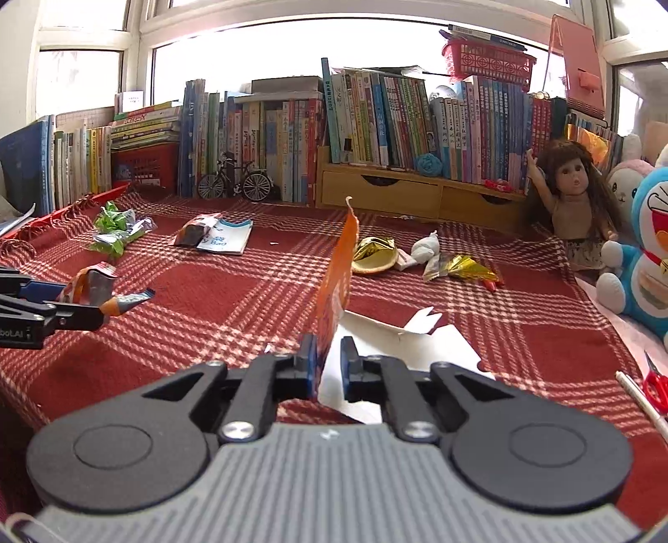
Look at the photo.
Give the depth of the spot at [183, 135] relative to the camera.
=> 65 centimetres
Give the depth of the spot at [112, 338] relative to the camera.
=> 22 centimetres
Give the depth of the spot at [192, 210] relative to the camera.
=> 58 centimetres
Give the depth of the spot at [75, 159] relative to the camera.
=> 54 centimetres
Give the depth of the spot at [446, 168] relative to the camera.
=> 58 centimetres
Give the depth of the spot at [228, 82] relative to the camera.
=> 80 centimetres
